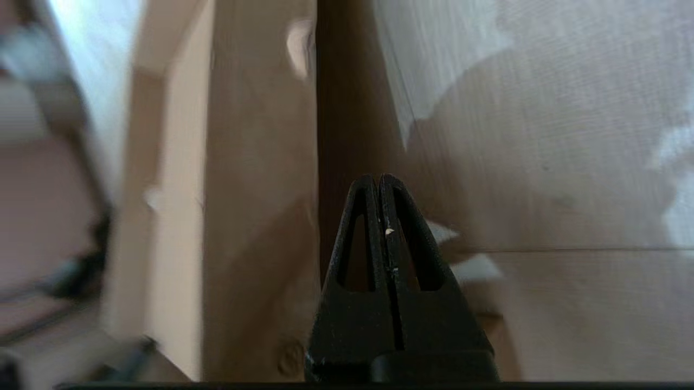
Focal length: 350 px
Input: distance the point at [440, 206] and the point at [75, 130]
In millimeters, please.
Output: 1006 mm
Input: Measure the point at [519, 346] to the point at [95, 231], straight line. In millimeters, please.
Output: 1190 mm
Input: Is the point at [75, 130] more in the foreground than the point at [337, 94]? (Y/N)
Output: N
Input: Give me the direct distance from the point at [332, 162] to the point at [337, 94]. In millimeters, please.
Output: 51 mm
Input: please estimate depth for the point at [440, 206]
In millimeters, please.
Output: 211 mm
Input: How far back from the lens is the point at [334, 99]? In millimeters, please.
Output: 245 mm
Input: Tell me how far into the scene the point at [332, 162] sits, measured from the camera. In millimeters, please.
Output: 266 mm
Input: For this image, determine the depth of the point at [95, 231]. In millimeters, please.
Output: 1031 mm
